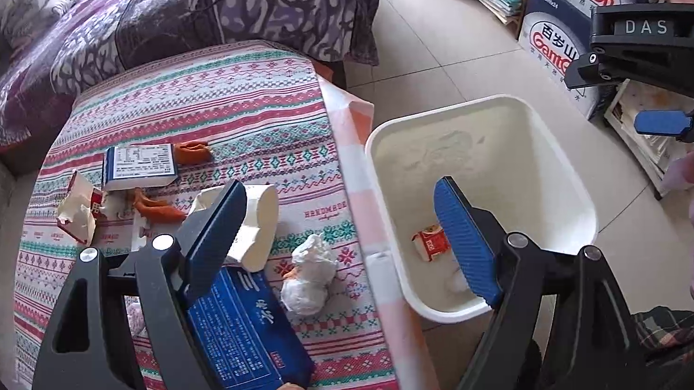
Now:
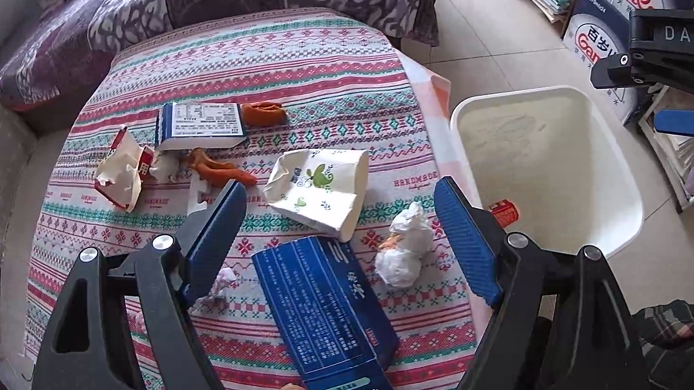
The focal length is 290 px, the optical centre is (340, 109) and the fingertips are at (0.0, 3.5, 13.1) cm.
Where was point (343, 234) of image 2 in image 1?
[246, 266]
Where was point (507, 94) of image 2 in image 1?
[440, 110]
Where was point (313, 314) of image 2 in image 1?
[225, 336]
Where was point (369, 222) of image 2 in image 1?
[282, 252]
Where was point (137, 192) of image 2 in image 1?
[92, 229]
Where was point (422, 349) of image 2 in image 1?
[338, 374]
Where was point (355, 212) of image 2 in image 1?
[264, 244]
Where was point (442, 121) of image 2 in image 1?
[357, 149]
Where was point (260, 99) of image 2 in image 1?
[191, 138]
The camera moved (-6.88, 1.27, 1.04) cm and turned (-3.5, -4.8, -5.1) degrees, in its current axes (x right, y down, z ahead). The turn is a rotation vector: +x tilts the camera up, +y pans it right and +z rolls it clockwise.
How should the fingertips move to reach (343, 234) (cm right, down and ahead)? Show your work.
In image 1: (246, 266)
Lens distortion: too large to triangulate
Depth by eye ≈ 19.8 cm
Right of the camera ≈ 0.2 cm
Down from the camera ≈ 9.2 cm
From the fingertips = (right, down, depth) − fingertips = (0.2, 9.2, 19.8) − (0.0, 3.5, 13.1) = (0.2, 5.7, 6.7) cm
Between the fingers? no
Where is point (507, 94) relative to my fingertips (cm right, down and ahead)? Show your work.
In image 1: (440, 110)
Lens distortion: too large to triangulate
Depth by eye ≈ 30.3 cm
Right of the camera ≈ 19.8 cm
Down from the camera ≈ -1.7 cm
From the fingertips = (right, down, depth) − fingertips = (19.8, -1.7, 30.3) − (0.0, 3.5, 13.1) = (19.8, -5.2, 17.2) cm
Between the fingers? no
